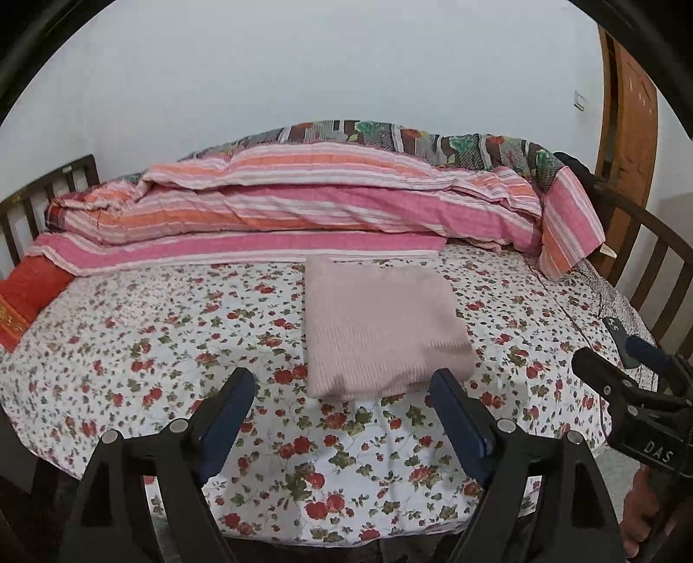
In reality, the pale pink knitted garment is 20.7 cm wide.
The floral bed sheet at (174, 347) lies at roughly 32.9 cm from the camera.
